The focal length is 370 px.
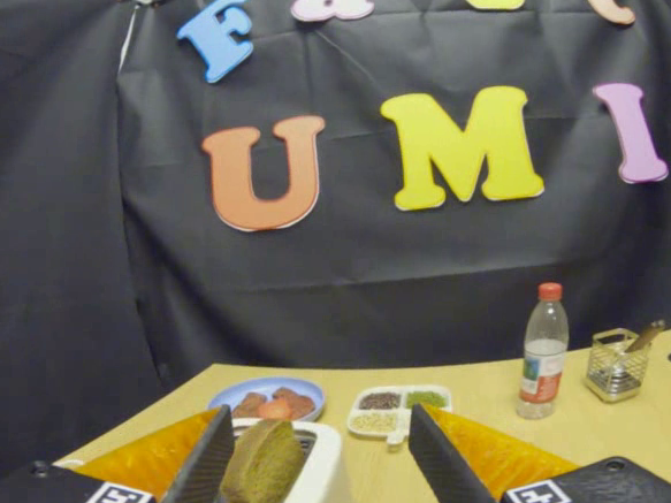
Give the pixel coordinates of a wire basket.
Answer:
(615, 364)

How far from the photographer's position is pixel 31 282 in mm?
612

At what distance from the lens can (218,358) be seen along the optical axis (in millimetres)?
925

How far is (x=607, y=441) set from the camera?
0.33 meters

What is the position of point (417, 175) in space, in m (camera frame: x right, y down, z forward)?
(0.192, -0.203, 0.840)

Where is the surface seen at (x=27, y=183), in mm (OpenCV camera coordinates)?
(-706, -173, 611)

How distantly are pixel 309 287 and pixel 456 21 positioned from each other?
0.91 metres

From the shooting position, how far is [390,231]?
2.802 ft

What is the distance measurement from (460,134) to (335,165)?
317 mm

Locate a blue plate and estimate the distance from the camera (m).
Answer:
(267,389), 0.649 m

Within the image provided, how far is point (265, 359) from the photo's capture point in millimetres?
905

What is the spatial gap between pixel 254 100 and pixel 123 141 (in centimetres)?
38.8

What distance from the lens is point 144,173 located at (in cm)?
86.2

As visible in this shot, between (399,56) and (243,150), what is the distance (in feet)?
1.61

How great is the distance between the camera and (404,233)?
0.85 meters

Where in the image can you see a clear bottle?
(542, 352)

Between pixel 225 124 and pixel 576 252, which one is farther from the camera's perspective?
pixel 225 124

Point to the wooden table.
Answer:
(622,424)

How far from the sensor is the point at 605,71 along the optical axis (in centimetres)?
68.7

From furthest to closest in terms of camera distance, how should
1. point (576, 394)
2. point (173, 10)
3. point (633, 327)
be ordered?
1. point (173, 10)
2. point (633, 327)
3. point (576, 394)

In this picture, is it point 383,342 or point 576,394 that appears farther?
point 383,342
